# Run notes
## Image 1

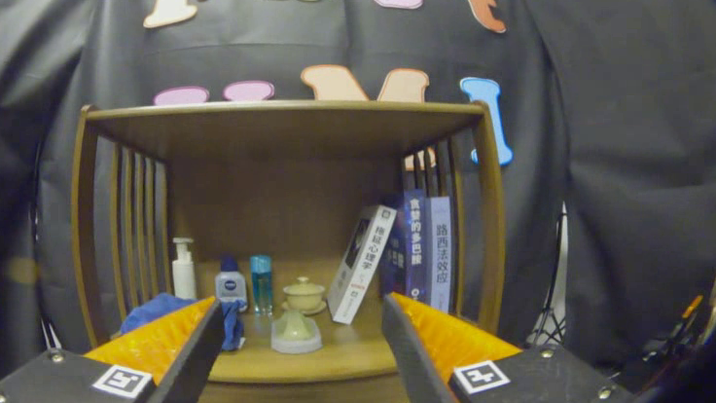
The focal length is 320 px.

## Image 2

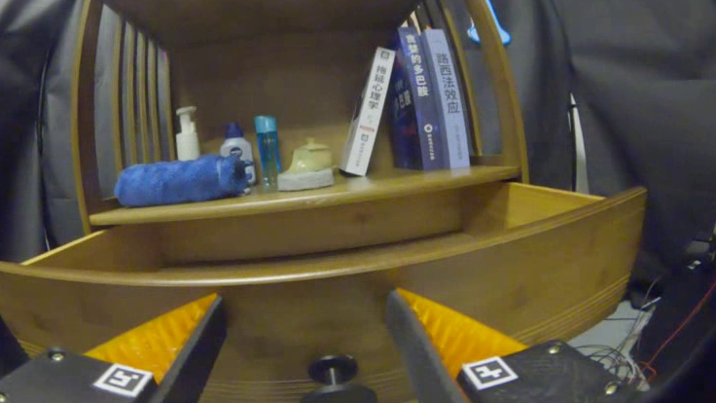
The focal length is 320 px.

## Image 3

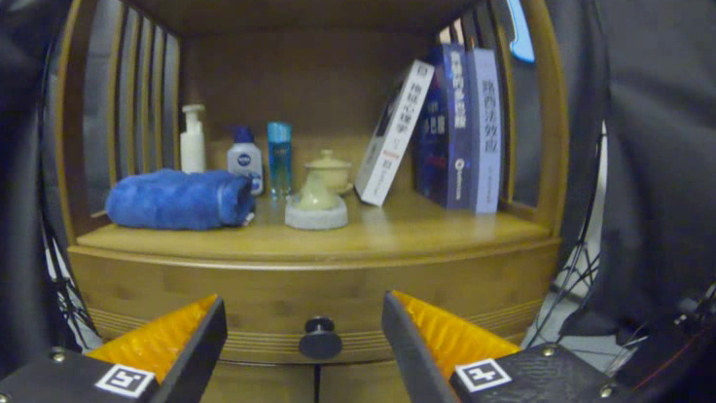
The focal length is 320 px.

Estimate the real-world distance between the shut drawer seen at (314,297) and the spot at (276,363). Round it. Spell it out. ten centimetres
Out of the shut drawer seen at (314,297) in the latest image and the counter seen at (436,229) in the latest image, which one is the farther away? the counter
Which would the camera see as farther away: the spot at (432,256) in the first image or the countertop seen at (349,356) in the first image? the spot at (432,256) in the first image
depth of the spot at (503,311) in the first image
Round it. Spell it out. eighty-eight centimetres
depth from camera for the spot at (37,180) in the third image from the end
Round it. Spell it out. fifty centimetres
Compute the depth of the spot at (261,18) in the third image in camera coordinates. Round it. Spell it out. forty-six centimetres
